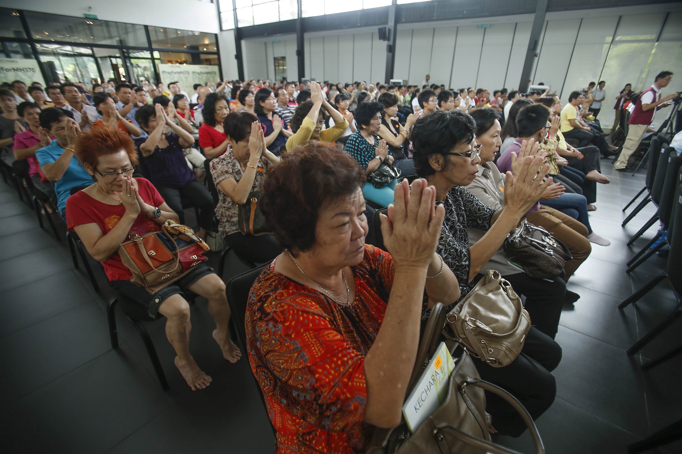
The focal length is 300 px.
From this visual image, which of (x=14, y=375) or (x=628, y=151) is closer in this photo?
(x=14, y=375)

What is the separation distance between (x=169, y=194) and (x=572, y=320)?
3661mm

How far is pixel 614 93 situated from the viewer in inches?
408

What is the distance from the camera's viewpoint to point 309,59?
687 inches

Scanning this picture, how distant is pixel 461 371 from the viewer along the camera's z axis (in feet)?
3.11

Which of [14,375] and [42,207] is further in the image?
[42,207]

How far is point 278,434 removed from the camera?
938 mm

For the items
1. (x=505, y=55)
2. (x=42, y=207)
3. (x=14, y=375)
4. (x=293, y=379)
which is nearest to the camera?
(x=293, y=379)

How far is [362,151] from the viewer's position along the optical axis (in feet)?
9.62

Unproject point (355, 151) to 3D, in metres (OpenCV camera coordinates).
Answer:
(0.14, -0.74, 2.93)

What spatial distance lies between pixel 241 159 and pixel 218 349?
4.42 feet

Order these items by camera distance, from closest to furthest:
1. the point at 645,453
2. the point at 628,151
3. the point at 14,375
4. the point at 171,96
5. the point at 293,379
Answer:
the point at 293,379 → the point at 645,453 → the point at 14,375 → the point at 628,151 → the point at 171,96

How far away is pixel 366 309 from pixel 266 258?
1.18 m

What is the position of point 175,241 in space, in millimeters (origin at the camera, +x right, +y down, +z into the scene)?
(-986, 84, 1786)

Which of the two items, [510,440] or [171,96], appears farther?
[171,96]

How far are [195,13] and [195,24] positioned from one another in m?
0.48

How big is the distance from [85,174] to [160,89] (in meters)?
8.16

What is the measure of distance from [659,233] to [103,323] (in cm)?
461

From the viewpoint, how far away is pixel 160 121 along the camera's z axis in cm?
295

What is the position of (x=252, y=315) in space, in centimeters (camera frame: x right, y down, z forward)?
(-24, 24, 82)

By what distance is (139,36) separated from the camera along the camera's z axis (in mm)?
12672

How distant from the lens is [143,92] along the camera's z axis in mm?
5398

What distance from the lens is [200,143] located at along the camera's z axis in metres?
3.41
